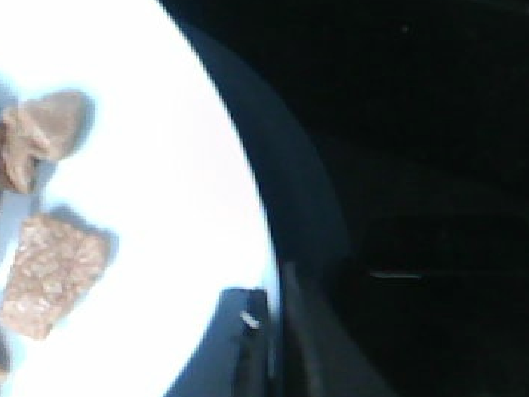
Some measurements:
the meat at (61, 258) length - 25 mm
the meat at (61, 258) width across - 16 mm
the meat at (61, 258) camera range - 151 mm
